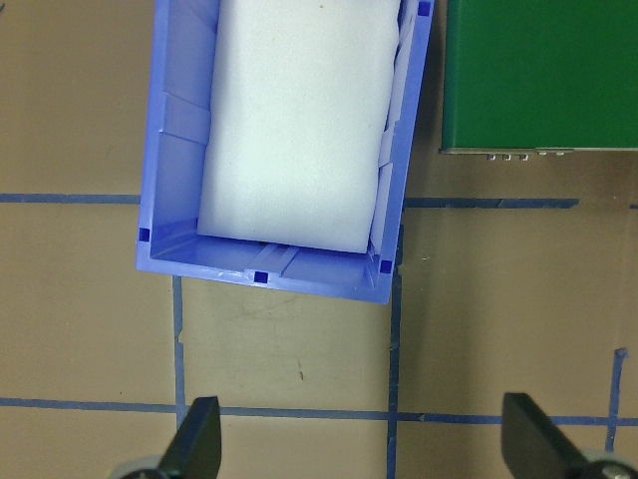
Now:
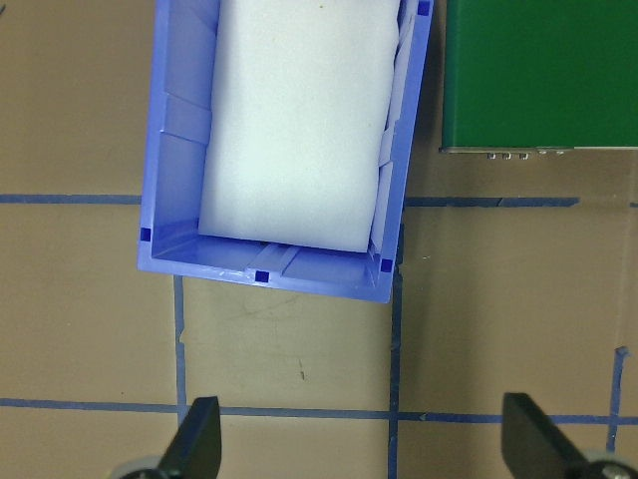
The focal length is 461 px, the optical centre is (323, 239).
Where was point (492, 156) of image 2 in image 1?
[492, 157]
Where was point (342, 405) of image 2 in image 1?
[341, 406]
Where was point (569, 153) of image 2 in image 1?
[569, 154]
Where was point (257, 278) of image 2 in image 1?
[256, 279]
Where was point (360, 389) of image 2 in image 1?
[359, 390]
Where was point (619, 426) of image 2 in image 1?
[618, 427]
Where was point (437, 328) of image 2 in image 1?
[436, 329]
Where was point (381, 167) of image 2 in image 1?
[381, 167]
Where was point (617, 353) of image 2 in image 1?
[616, 354]
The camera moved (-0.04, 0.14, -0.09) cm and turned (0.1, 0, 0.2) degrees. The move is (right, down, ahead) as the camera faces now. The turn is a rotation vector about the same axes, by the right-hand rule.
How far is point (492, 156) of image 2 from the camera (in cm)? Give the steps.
In image 1: (492, 157)
Lens distortion: small
Corrected for the turn = (492, 157) rotated by (-0.1, 0, -0.2) degrees = (492, 157)
Parallax in y = 157 - 156 = 1 px, too small to triangulate
Depth ≈ 46.2 cm
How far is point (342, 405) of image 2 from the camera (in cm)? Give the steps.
In image 1: (341, 406)
Lens distortion: small
Corrected for the turn = (341, 406) rotated by (-0.1, 0, -0.2) degrees = (342, 407)
Parallax in y = 407 - 405 = 2 px, too small to triangulate
Depth ≈ 51.7 cm
